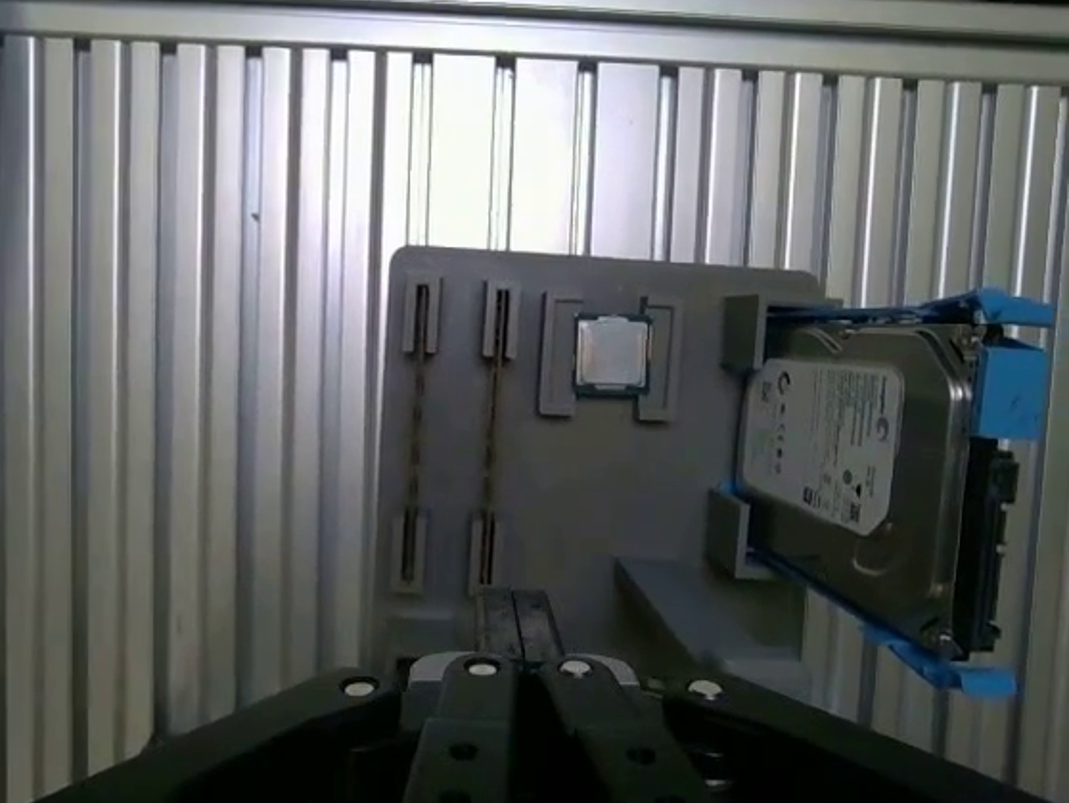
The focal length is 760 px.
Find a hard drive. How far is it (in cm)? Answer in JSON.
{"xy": [849, 466], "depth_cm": 27.1}
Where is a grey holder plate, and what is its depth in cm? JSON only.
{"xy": [591, 524], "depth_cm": 36.5}
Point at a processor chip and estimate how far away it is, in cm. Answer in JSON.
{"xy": [614, 357], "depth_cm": 34.9}
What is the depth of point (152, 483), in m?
0.36
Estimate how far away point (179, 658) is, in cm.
37.0
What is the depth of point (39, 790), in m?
0.37
